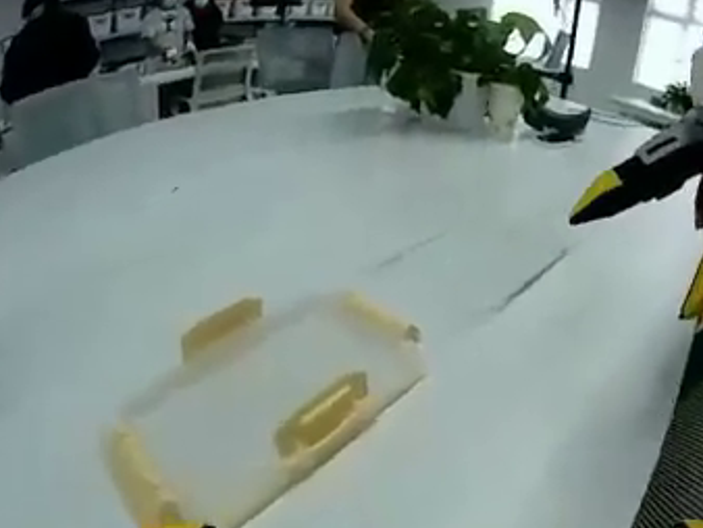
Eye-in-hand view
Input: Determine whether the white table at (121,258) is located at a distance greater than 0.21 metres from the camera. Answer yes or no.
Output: yes
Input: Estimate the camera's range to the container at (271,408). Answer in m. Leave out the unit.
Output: 0.230
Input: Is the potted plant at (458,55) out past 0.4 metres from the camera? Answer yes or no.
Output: yes
